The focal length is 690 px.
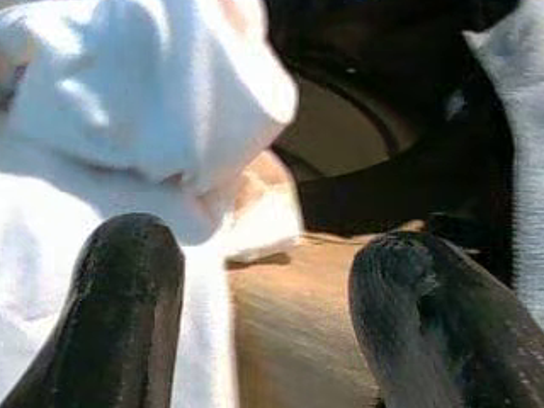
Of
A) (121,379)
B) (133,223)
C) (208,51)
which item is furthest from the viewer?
(208,51)

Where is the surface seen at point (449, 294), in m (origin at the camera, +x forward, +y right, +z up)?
(0.078, 0.020, -0.010)

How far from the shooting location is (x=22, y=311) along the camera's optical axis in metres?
0.231

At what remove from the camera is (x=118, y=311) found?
0.235 feet

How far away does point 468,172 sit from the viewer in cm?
36.7

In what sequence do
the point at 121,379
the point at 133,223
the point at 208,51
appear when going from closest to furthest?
1. the point at 121,379
2. the point at 133,223
3. the point at 208,51

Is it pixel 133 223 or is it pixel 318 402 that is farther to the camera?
pixel 318 402

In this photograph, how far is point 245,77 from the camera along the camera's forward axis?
0.243 meters

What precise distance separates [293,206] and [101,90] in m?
0.090

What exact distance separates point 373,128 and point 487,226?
0.346 metres

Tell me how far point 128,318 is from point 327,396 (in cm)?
21.5

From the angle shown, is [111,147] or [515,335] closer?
[515,335]

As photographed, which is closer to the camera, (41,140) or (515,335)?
(515,335)

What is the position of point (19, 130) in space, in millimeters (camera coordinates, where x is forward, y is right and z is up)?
(262, -99, 29)

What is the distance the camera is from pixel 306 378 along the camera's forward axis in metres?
0.272

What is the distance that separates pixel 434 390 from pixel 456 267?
0.050 ft

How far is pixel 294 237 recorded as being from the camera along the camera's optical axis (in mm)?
275

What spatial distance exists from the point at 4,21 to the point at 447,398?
237mm

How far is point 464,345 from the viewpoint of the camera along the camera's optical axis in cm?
7.2

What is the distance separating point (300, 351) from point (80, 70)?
0.135 meters

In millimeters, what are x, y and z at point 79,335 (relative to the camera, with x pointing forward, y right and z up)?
(68, -20, -13)

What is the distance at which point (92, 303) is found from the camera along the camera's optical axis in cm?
7.3

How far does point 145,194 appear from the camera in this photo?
0.260m
